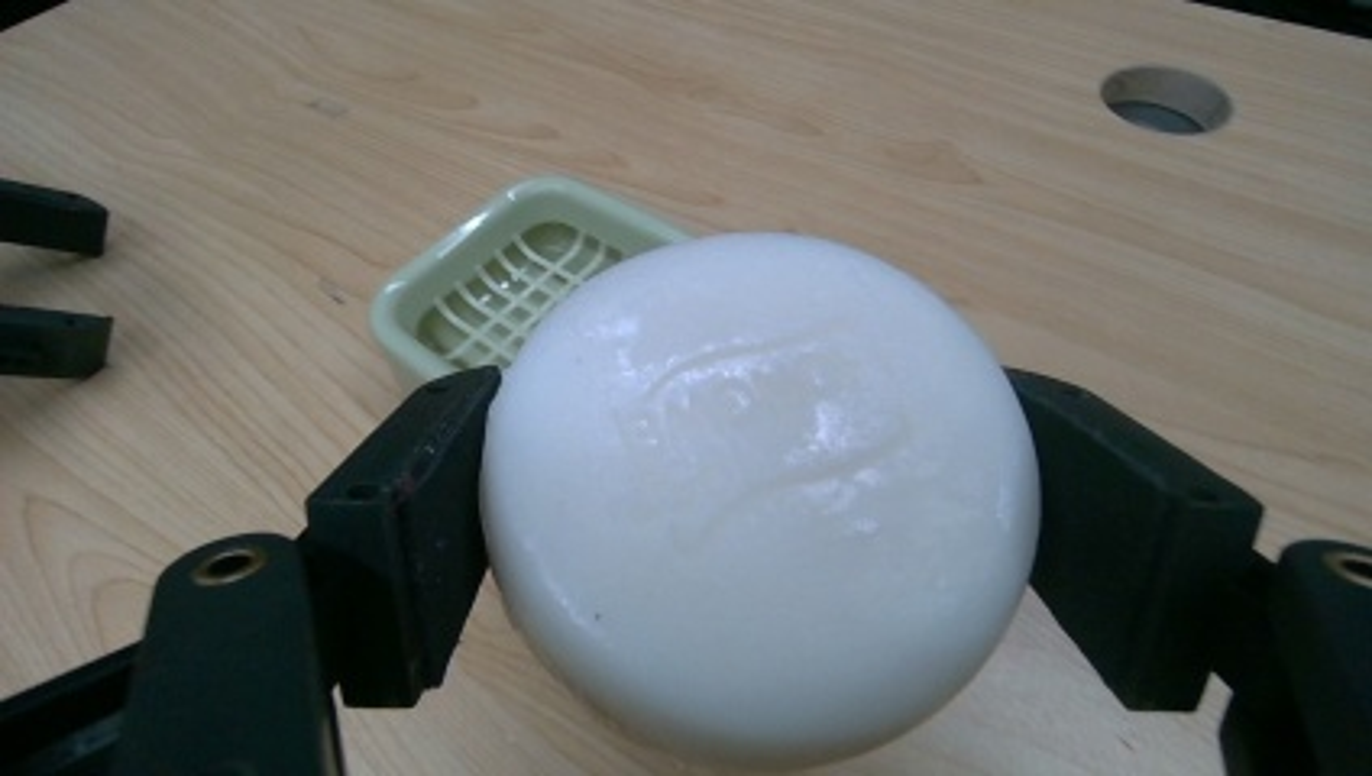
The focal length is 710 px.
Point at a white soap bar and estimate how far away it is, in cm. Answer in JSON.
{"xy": [758, 476], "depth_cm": 7.3}
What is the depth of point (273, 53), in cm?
35.8
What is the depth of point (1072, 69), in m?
0.31
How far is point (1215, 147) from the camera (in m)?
0.27
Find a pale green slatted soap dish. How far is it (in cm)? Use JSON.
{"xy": [461, 308], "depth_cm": 22.2}
